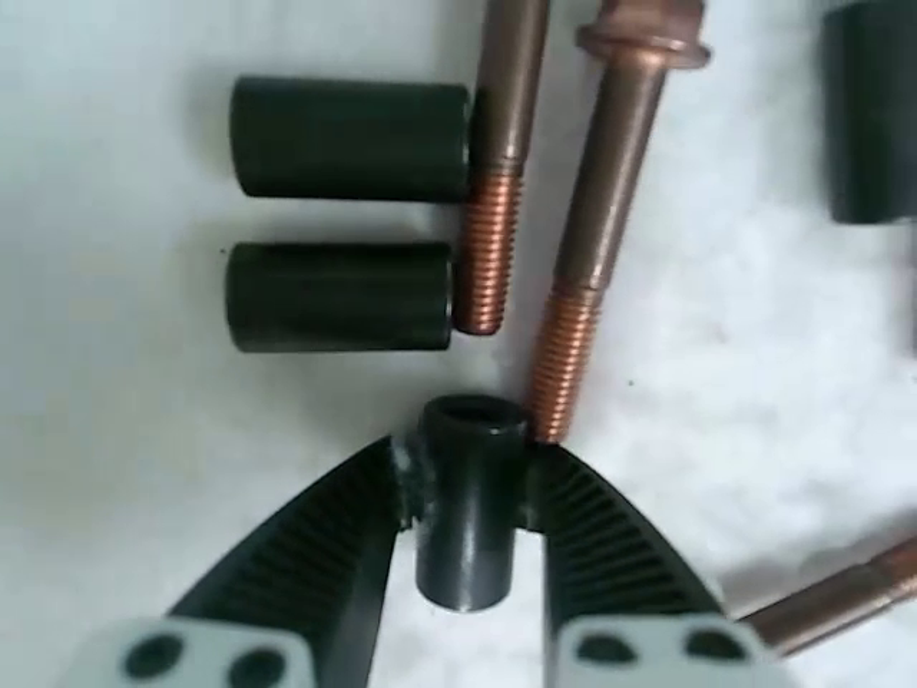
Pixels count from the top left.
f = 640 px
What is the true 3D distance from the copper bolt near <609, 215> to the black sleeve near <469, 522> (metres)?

0.054m

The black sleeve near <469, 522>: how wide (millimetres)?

21mm

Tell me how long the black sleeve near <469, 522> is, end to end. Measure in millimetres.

36mm

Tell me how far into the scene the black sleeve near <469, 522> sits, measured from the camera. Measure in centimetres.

10.4cm

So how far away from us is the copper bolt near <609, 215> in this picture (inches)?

4.1in

